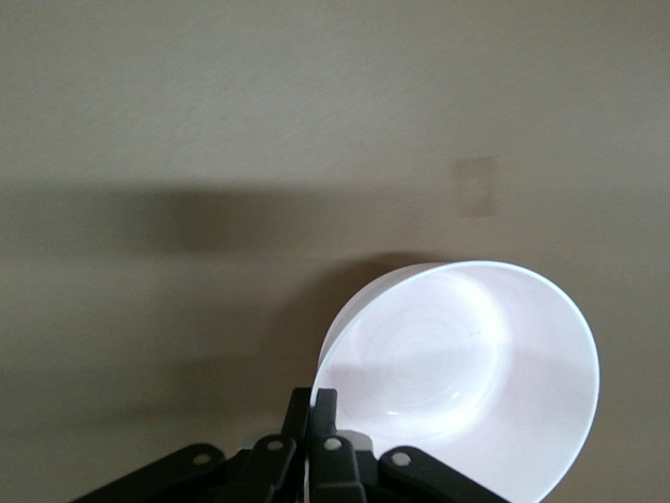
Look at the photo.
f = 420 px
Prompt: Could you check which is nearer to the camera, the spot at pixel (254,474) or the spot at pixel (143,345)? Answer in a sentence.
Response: The nearer one is the spot at pixel (254,474).

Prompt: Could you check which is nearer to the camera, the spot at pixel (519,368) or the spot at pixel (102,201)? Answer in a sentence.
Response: The nearer one is the spot at pixel (102,201).

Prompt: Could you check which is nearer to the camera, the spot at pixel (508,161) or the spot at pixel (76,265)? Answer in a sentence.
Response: The nearer one is the spot at pixel (76,265).

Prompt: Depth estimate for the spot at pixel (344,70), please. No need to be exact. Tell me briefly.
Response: Roughly 0.18 m.

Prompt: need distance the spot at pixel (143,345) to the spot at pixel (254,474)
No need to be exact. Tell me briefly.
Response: About 0.11 m apart.

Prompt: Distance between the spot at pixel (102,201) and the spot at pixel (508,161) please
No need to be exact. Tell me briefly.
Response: Looks like 0.18 m.

